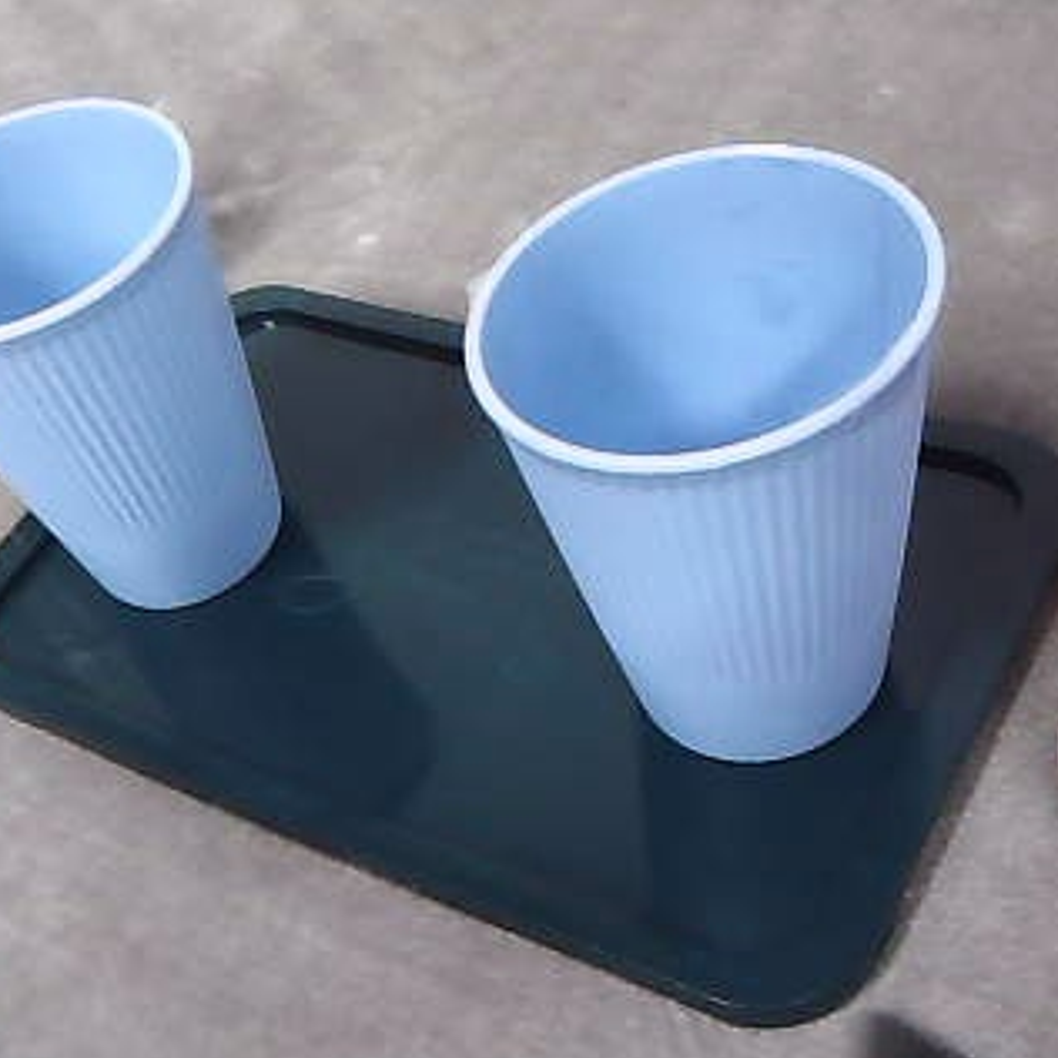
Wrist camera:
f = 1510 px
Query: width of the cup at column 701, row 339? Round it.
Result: 8 centimetres.
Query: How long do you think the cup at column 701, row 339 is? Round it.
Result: 11 centimetres.
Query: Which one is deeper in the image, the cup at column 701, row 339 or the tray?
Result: The tray.
